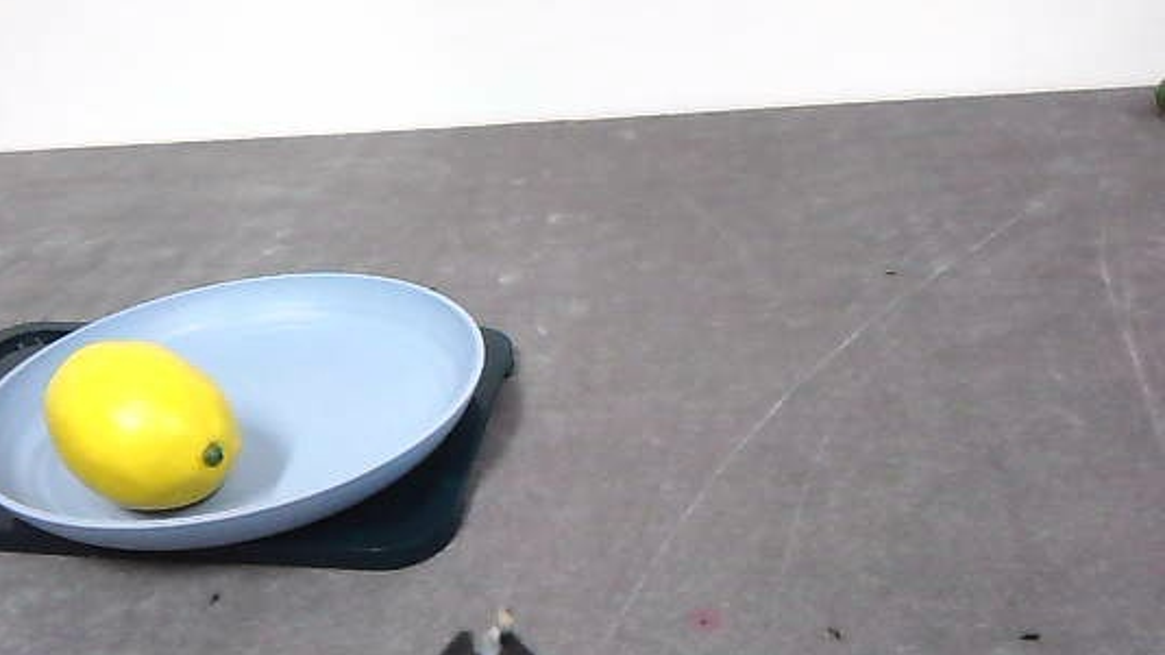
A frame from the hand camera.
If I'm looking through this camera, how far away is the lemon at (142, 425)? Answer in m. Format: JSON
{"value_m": 0.328}

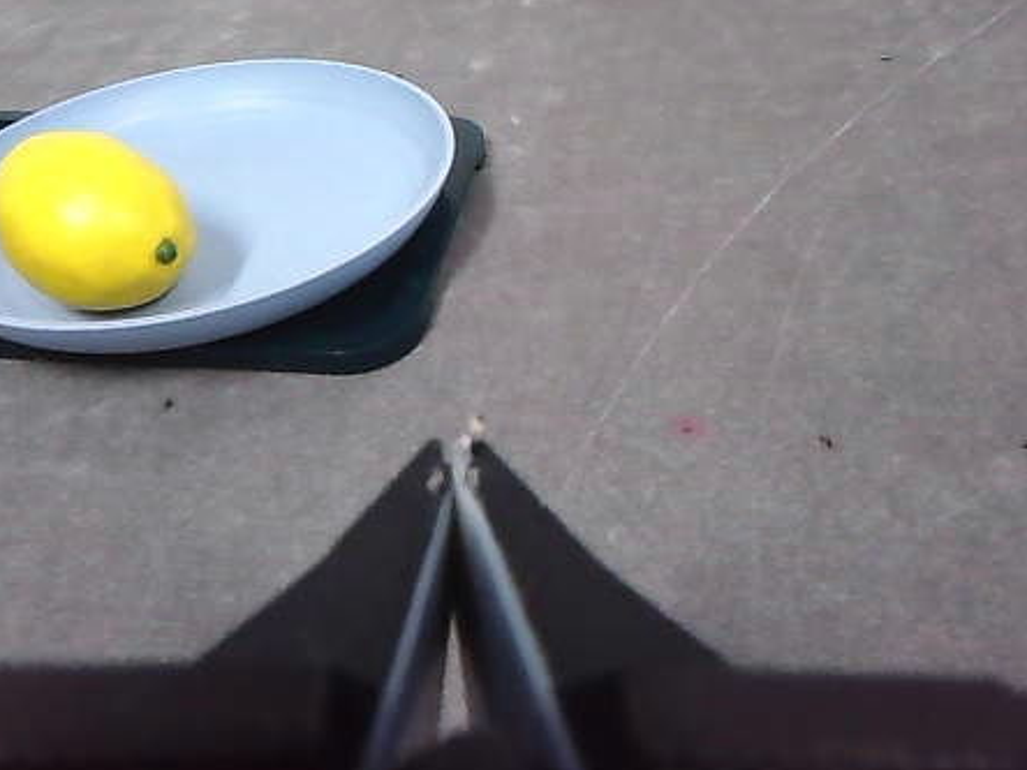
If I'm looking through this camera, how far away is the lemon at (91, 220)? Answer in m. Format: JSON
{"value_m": 0.328}

